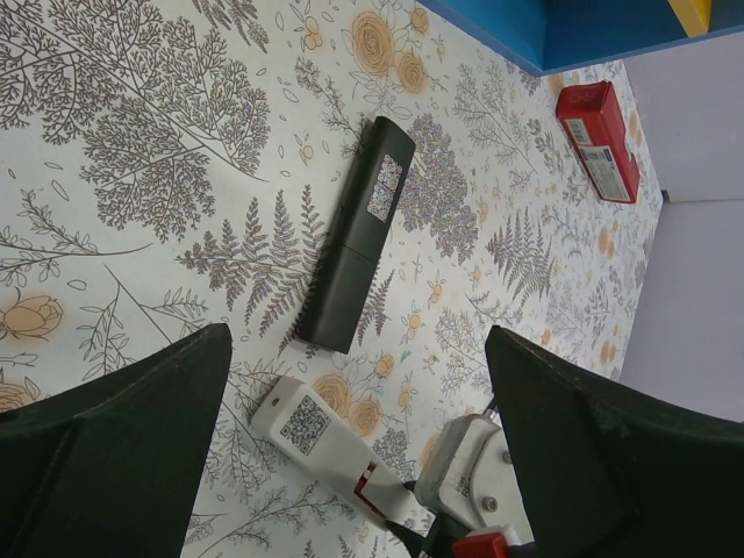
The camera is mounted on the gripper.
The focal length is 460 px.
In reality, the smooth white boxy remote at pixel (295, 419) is 1.3 inches wide.
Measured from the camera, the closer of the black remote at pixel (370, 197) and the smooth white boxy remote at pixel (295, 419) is the smooth white boxy remote.
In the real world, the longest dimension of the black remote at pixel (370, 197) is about 5.9 inches.
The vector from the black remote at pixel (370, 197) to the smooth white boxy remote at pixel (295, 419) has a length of 5.5 inches.
